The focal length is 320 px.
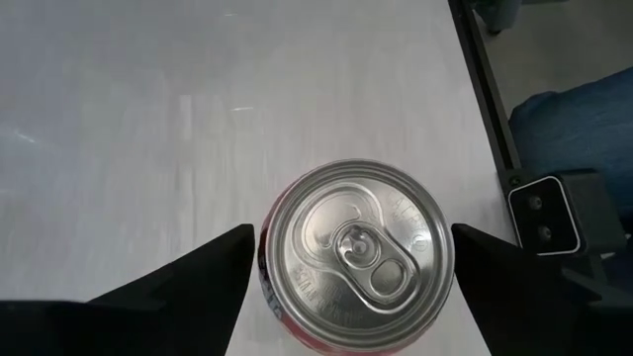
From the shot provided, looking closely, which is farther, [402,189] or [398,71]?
[398,71]

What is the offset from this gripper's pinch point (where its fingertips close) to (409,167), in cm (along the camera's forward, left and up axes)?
(12.2, -5.5, 2.9)

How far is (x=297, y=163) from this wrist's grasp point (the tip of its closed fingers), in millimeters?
129

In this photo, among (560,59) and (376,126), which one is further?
(560,59)

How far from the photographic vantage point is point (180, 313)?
0.062 m

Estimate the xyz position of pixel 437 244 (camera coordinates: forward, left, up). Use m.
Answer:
(0.091, -0.034, -0.018)

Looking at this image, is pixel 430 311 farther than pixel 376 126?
No

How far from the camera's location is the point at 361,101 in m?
0.247

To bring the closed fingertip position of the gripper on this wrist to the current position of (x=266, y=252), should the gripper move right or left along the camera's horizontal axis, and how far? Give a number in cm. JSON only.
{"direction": "left", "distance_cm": 2.5}

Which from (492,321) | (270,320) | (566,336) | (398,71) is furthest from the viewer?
(398,71)

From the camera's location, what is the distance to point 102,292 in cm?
20.6

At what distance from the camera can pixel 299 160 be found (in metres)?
0.233

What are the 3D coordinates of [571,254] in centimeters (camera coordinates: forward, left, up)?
(17.0, -13.5, -3.9)

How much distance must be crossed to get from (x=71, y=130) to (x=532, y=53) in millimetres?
1433

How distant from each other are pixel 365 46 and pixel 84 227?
25.0cm

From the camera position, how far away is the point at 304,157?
0.234 meters

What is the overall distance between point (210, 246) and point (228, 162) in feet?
0.508

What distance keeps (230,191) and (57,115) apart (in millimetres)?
152

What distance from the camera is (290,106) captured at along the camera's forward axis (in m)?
0.246

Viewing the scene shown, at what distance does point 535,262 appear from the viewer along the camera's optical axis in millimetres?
75

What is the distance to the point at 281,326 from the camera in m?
0.201

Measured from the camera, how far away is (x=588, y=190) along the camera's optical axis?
0.169m

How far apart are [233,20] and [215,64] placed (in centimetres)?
4.7

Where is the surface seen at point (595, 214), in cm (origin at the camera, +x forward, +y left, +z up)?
(16.6, -14.5, -1.7)

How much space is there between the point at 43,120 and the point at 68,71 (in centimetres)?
4.5

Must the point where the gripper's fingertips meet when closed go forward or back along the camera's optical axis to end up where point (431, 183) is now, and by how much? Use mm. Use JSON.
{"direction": "forward", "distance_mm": 118}

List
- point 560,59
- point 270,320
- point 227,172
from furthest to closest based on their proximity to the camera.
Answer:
1. point 560,59
2. point 227,172
3. point 270,320
